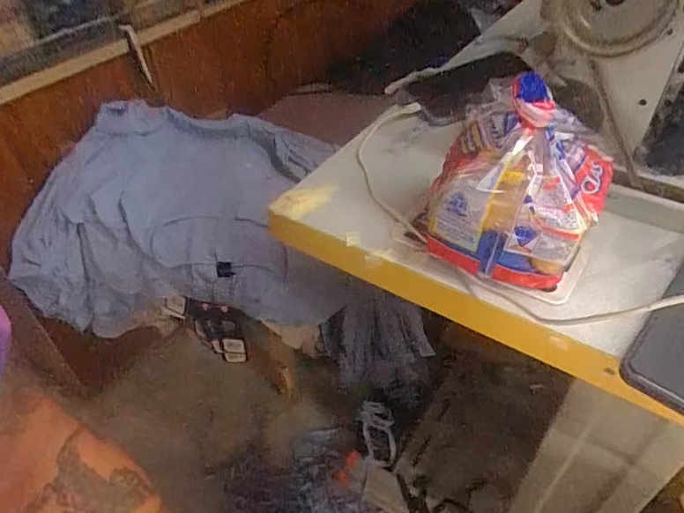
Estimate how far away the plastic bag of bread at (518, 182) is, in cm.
39.6
